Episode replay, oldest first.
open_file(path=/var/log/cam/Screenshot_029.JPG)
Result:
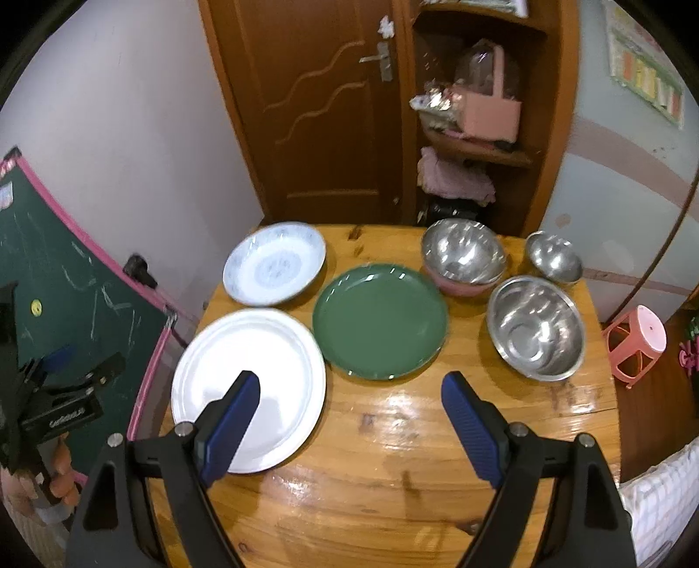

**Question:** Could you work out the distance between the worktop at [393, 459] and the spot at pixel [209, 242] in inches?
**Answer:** 47.5 inches

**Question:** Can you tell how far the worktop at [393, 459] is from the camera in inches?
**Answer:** 9.9 inches

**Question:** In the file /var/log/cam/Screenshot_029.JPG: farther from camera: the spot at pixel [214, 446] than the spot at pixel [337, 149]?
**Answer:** no

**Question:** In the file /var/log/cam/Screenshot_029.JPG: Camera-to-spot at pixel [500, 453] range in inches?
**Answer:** 2.5 inches

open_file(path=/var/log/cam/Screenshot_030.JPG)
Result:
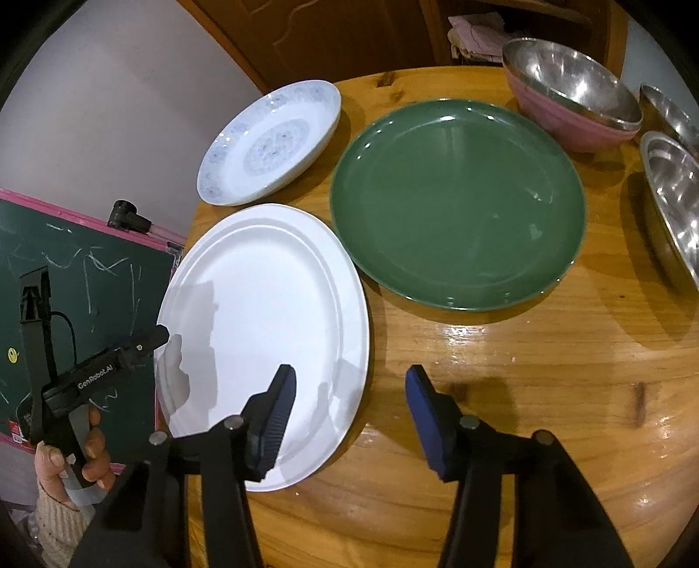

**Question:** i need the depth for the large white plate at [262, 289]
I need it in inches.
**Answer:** 7.9 inches

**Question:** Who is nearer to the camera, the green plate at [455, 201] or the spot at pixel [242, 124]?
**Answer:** the green plate at [455, 201]

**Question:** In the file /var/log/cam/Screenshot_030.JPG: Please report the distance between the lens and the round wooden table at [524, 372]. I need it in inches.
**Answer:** 4.9 inches

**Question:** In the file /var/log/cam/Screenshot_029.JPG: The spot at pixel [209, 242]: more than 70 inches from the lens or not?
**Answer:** no

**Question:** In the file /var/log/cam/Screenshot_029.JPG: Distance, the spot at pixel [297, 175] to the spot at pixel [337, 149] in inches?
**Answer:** 11.1 inches

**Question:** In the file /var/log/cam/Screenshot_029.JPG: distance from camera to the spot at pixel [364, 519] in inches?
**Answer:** 8.4 inches

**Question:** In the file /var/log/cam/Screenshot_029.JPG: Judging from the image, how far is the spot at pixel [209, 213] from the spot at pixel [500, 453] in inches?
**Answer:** 52.0 inches

